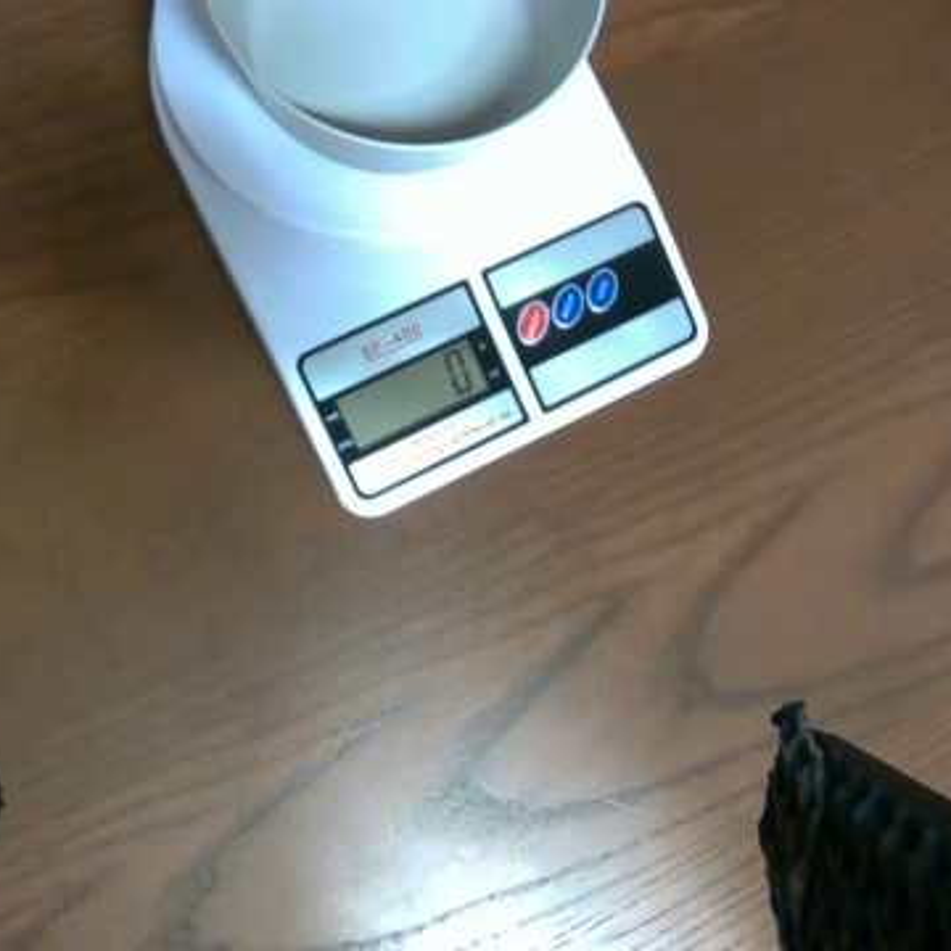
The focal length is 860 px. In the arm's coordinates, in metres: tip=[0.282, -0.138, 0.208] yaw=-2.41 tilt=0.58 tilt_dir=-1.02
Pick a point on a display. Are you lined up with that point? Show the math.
Display: at (437, 384)
Where the gripper would land: (316, 636)
Offset right in the image ~ 0.041 m
Offset up in the image ~ 0.089 m
Image right, in the arm's axes = (cos(yaw), sin(yaw)) = (cos(-2.41), sin(-2.41)) = (-0.744, -0.668)
Image up, in the arm's axes = (-sin(yaw), cos(yaw)) = (0.668, -0.744)
Move = offset right * image right + offset up * image up = 0.041 * (-0.744, -0.668) + 0.089 * (0.668, -0.744) = (0.029, -0.094) m
Target = tip + move = (0.282, -0.138) + (0.029, -0.094) = (0.311, -0.232) m
Length of the move = sqrt(0.029**2 + (-0.094)**2) = 0.098 m
Lined up (within 0.02 m)? 0.098 >= 0.02, so no
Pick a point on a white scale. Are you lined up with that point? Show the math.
White scale: at (471, 299)
Where the gripper would land: (316, 636)
Offset right in the image ~ 0.052 m
Offset up in the image ~ 0.119 m
Image right, in the arm's axes = (cos(yaw), sin(yaw)) = (cos(-2.41), sin(-2.41)) = (-0.744, -0.668)
Image up, in the arm's axes = (-sin(yaw), cos(yaw)) = (0.668, -0.744)
Move = offset right * image right + offset up * image up = 0.052 * (-0.744, -0.668) + 0.119 * (0.668, -0.744) = (0.041, -0.123) m
Target = tip + move = (0.282, -0.138) + (0.041, -0.123) = (0.323, -0.261) m
Length of the move = sqrt(0.041**2 + (-0.123)**2) = 0.130 m
Lined up (within 0.02 m)? 0.130 >= 0.02, so no
